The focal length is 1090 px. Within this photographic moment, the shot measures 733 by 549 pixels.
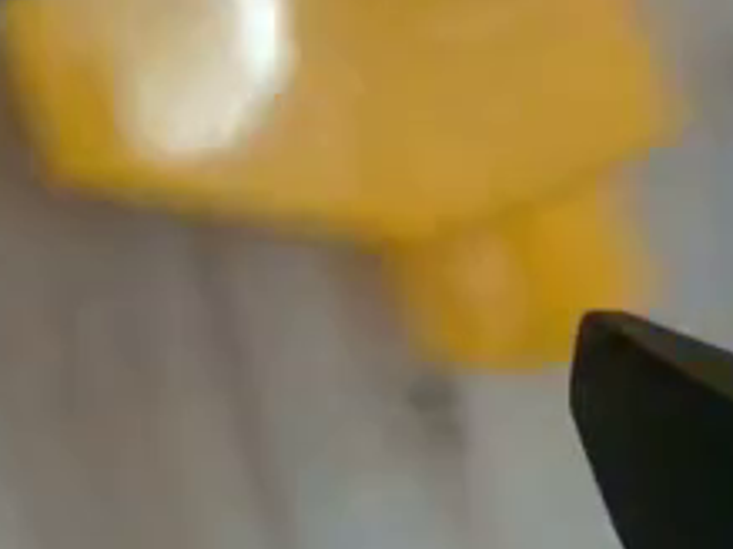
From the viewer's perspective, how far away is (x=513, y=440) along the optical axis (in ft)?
0.506

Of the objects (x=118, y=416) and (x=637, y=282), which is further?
(x=637, y=282)

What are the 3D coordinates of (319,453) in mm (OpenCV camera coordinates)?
(-7, 23, 145)

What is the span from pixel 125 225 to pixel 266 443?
33 mm

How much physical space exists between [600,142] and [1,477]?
8.0 centimetres

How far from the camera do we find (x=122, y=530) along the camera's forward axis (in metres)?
0.136

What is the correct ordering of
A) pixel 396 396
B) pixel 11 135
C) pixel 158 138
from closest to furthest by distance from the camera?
pixel 158 138, pixel 11 135, pixel 396 396

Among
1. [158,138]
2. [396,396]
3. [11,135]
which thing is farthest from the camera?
[396,396]

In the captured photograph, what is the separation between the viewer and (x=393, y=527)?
0.149 m

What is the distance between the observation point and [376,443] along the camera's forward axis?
14.7cm

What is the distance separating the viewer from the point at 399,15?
115 mm

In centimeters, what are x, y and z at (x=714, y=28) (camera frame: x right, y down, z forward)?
(4.6, -3.4, 16.0)

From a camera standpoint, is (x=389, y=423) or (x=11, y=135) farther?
(x=389, y=423)

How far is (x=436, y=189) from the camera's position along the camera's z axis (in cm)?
11.9

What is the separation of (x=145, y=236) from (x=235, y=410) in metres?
0.025

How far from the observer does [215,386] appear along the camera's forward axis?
139mm

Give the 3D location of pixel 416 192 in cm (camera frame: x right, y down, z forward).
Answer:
(0.5, -0.9, 11.8)

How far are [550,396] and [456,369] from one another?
1.4 cm

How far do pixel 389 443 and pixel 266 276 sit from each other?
0.027m

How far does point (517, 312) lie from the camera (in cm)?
13.7

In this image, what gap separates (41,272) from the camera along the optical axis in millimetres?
130
